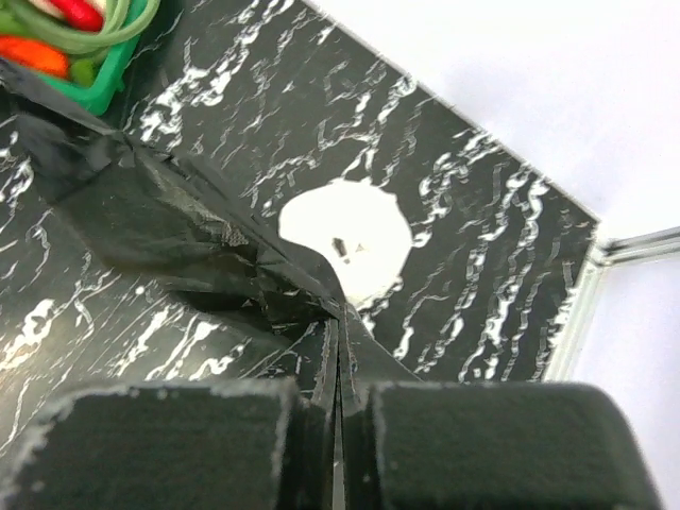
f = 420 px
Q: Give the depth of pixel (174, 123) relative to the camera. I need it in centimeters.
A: roughly 49.5 centimeters
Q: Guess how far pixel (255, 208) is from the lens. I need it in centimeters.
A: roughly 50.4 centimeters
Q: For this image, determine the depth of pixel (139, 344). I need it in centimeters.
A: roughly 44.1 centimeters
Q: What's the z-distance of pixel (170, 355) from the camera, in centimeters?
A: roughly 44.8 centimeters
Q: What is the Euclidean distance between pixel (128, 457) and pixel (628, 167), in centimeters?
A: roughly 66.5 centimeters
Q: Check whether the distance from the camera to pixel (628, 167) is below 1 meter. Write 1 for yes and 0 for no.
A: 1
